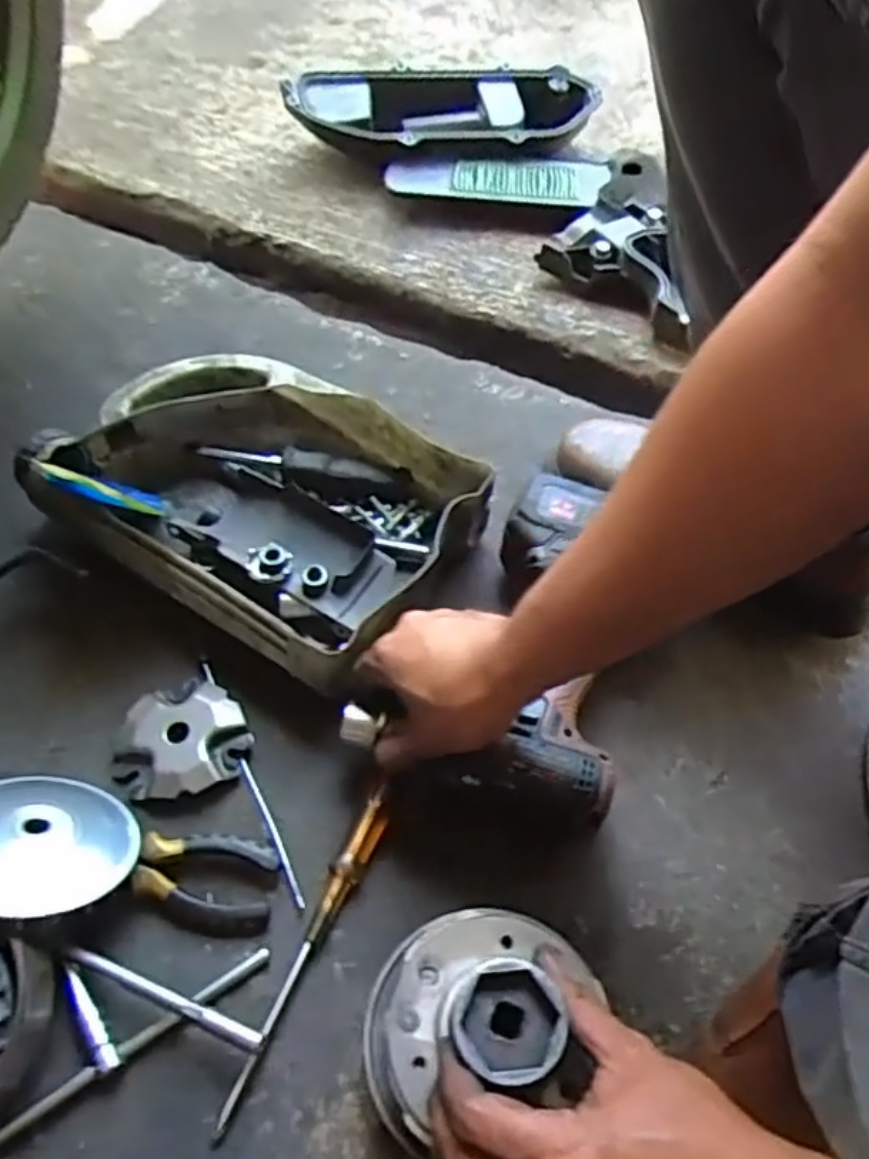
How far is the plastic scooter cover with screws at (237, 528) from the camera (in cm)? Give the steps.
Edges: (18, 450), (358, 669)
Physical size ≈ 31.2 cm
Size in the image = sqrt((358 - 18)^2 + (669 - 450)^2) = 404 px
Focal length ≈ 810 px
Distance from the camera = focal length * physical size / size in the image = 810 * 31.2 / 404 = 62.6 cm
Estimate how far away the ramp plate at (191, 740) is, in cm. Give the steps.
Edges: (116, 740), (254, 740)
Physical size ≈ 9.4 cm
Size in the image = 254 - 116 = 138 px
Distance from the camera = focal length * physical size / size in the image = 810 * 9.4 / 138 = 55.2 cm
